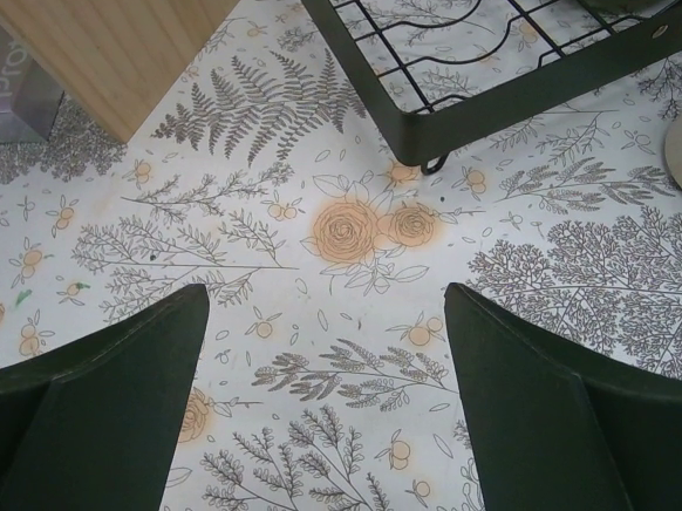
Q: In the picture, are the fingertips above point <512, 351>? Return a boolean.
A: True.
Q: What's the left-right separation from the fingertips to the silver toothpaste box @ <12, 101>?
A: Probably 8.6in left.
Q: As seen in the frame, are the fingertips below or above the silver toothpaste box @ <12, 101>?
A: The fingertips appear below the silver toothpaste box @ <12, 101> in the frame.
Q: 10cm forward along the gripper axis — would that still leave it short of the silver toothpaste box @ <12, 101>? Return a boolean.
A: True
